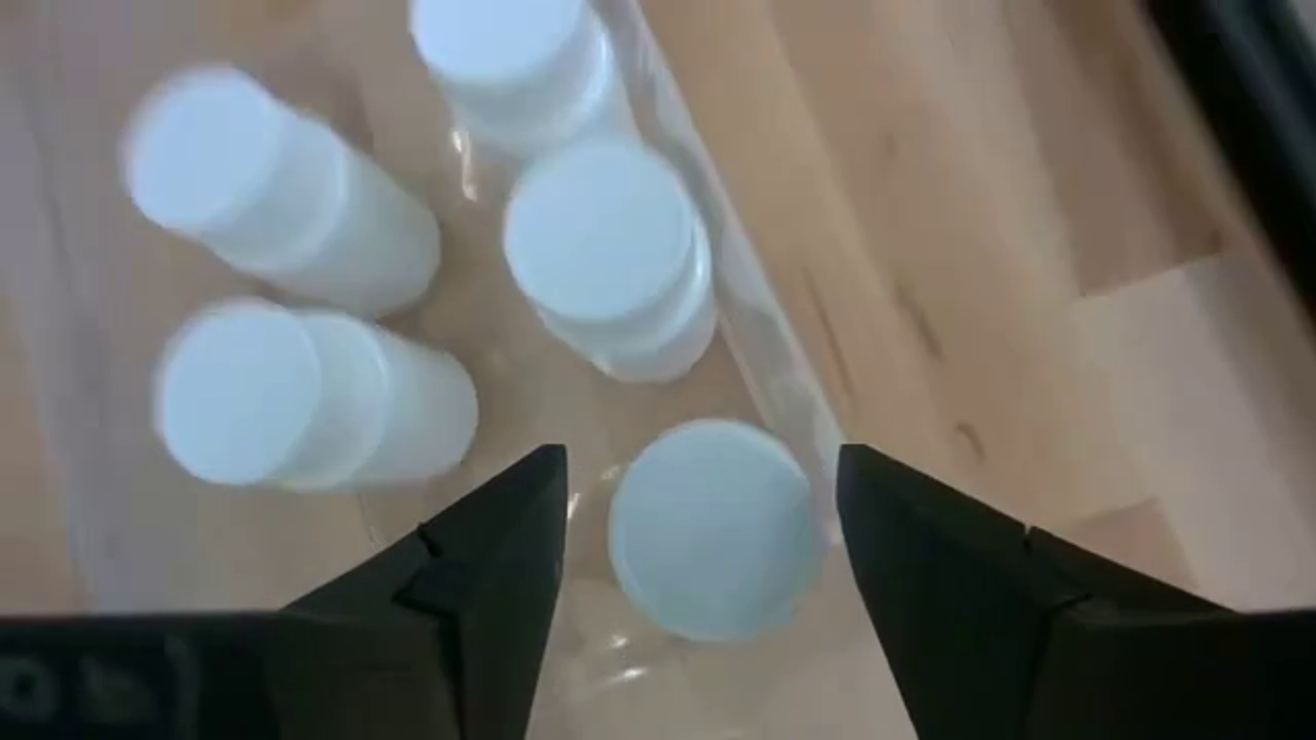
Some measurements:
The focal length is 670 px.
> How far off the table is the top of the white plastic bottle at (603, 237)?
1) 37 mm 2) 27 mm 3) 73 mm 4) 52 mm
3
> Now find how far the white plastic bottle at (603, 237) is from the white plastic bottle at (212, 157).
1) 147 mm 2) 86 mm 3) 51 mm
2
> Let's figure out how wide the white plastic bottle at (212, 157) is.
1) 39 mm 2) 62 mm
1
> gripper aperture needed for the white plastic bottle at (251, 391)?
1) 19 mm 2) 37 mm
2
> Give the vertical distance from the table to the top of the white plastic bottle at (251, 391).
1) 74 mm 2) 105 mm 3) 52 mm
1
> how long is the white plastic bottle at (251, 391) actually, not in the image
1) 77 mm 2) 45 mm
1
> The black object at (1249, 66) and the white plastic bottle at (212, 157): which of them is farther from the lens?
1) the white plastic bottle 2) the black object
2
